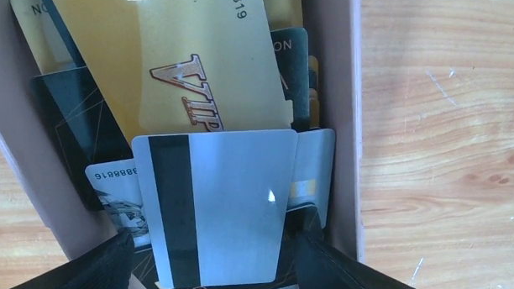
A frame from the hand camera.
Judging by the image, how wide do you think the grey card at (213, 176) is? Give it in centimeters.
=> 5.4 cm
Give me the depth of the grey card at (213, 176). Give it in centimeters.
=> 12.8 cm
